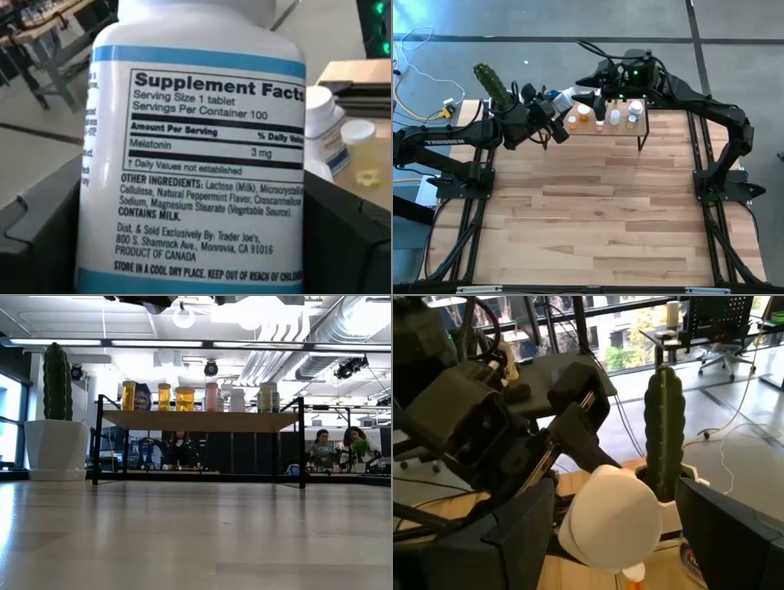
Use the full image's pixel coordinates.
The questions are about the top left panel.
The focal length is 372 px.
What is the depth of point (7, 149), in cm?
347.9
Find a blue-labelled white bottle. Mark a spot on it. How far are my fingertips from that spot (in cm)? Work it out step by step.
Where the fingertips would meet: at (183, 171), depth: about 11.0 cm
Blue-labelled white bottle: at (193, 114), depth: about 7.0 cm
Ahead = object depth - fingertip depth = 7.0 - 11.0 = -4.0 cm
Right of the fingertips: about -0.2 cm
Down from the fingertips: about -1.7 cm
Straight-line distance = sqrt(ahead^2 + right^2 + down^2) = sqrt((-4.0)^2 + (-0.2)^2 + (-1.7)^2) = 4.4 cm
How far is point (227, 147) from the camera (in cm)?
6.9
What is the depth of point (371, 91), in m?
0.662
